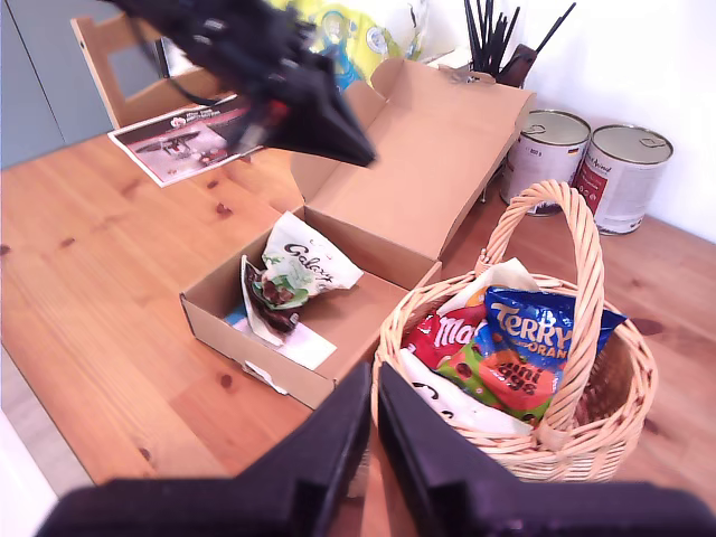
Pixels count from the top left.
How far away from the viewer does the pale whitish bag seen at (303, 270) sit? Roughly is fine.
0.59 m.
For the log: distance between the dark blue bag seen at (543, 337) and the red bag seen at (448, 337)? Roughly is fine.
0.08 m.
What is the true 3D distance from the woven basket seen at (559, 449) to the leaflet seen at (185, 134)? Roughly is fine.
0.81 m.
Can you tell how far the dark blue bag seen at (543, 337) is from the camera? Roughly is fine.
0.42 m.
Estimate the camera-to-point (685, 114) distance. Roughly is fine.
0.65 m.
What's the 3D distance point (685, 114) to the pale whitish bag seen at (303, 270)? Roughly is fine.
0.52 m.
